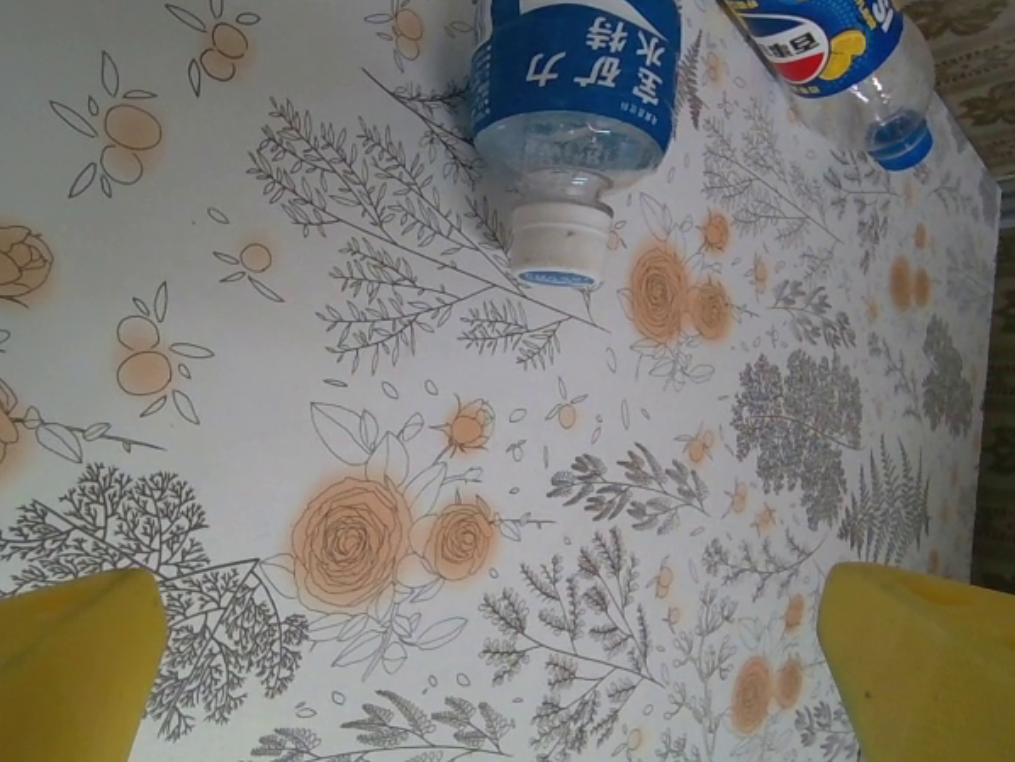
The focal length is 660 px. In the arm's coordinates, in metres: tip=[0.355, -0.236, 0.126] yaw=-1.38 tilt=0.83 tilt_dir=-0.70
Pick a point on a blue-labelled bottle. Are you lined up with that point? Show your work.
Blue-labelled bottle: at (577, 72)
Going straight down, the gripper lands at: (226, 496)
Error right in the image: about 0.077 m
Error up in the image: about 0.115 m
Image right, in the arm's axes = (cos(yaw), sin(yaw)) = (cos(-1.38), sin(-1.38)) = (0.190, -0.982)
Image up, in the arm's axes = (-sin(yaw), cos(yaw)) = (0.982, 0.190)
Move = error right * image right + error up * image up = 0.077 * (0.190, -0.982) + 0.115 * (0.982, 0.190) = (0.128, -0.054) m
New position = tip + move = (0.355, -0.236) + (0.128, -0.054) = (0.483, -0.290) m
Length of the move = sqrt(0.128^2 + (-0.054)^2) = 0.139 m
Lined up (within 0.02 m)? 0.139 >= 0.02, so no
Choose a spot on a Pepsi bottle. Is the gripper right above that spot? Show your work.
Pepsi bottle: at (820, 12)
Going straight down, the gripper lands at: (226, 496)
Error right in the image: about 0.243 m
Error up in the image: about 0.191 m
Image right, in the arm's axes = (cos(yaw), sin(yaw)) = (cos(-1.38), sin(-1.38)) = (0.190, -0.982)
Image up, in the arm's axes = (-sin(yaw), cos(yaw)) = (0.982, 0.190)
Move = error right * image right + error up * image up = 0.243 * (0.190, -0.982) + 0.191 * (0.982, 0.190) = (0.234, -0.202) m
New position = tip + move = (0.355, -0.236) + (0.234, -0.202) = (0.589, -0.438) m
Length of the move = sqrt(0.234^2 + (-0.202)^2) = 0.309 m
Lined up (within 0.02 m)? 0.309 >= 0.02, so no
